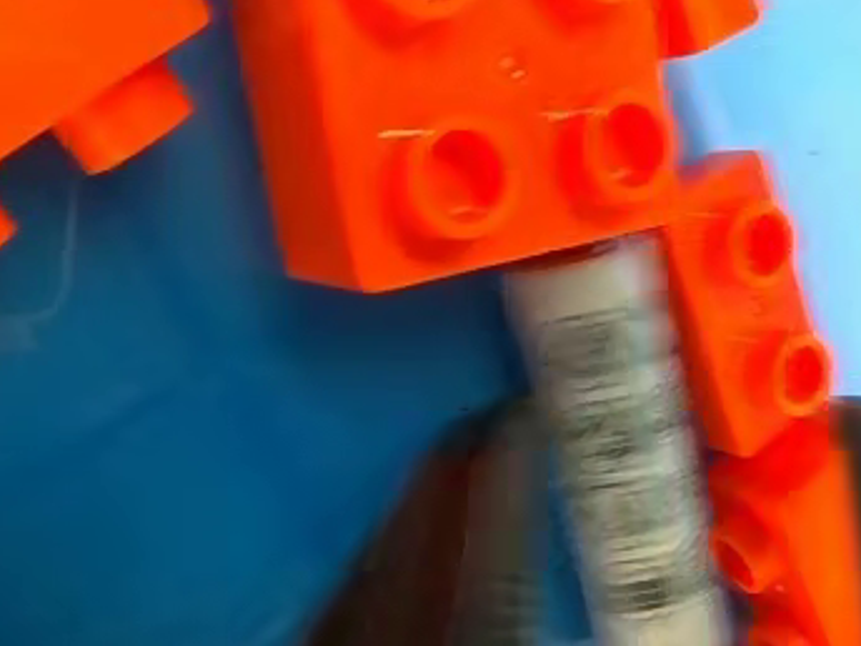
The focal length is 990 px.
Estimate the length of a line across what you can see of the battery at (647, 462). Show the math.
Actual size ~ 1.5 cm
Endpoints: (565, 481), (697, 452)
Apparent size = sqrt((697 - 565)**2 + (481 - 452)**2) = 135 px
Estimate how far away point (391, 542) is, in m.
0.071
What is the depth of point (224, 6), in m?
0.083
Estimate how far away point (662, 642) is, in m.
0.105
